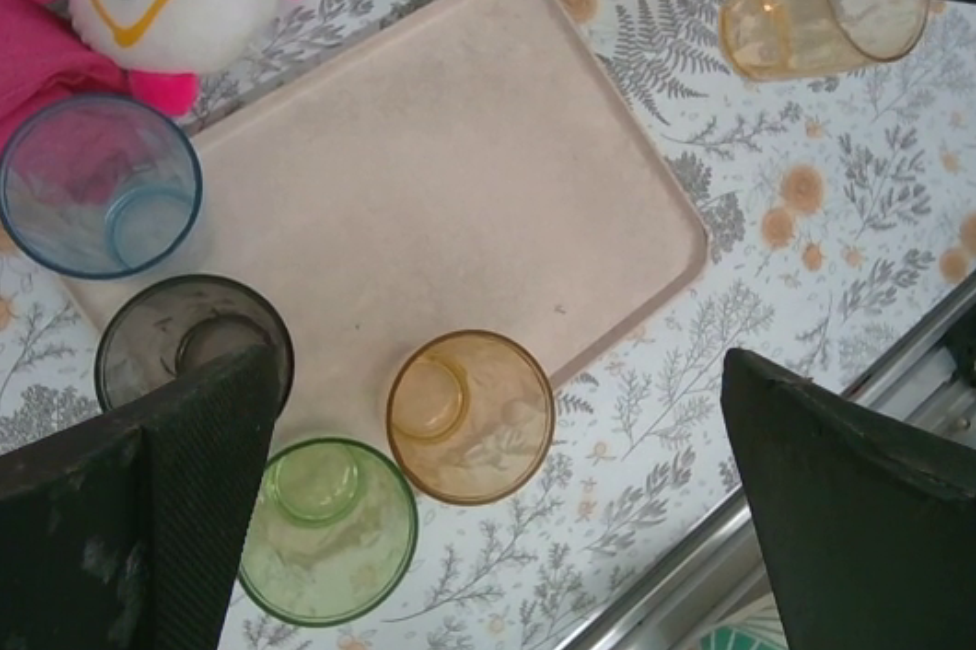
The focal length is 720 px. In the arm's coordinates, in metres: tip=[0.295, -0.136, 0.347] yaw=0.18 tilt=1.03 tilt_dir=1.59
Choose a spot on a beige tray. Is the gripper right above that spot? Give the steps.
Beige tray: at (442, 177)
Spot straight below the gripper: (373, 366)
Error right in the picture ≈ 0.044 m
Error up in the picture ≈ 0.129 m
Picture right, in the arm's axes = (cos(yaw), sin(yaw)) = (cos(0.18), sin(0.18)) = (0.984, 0.179)
Picture up, in the arm's axes = (-sin(yaw), cos(yaw)) = (-0.179, 0.984)
Move = error right · picture right + error up · picture up = 0.044 · (0.984, 0.179) + 0.129 · (-0.179, 0.984) = (0.020, 0.135) m
Goal = tip + move = (0.295, -0.136) + (0.020, 0.135) = (0.315, -0.001) m
Length of the move = √(0.020² + 0.135²) = 0.136 m
Lined up (within 0.02 m)? 0.136 ≥ 0.02, so no
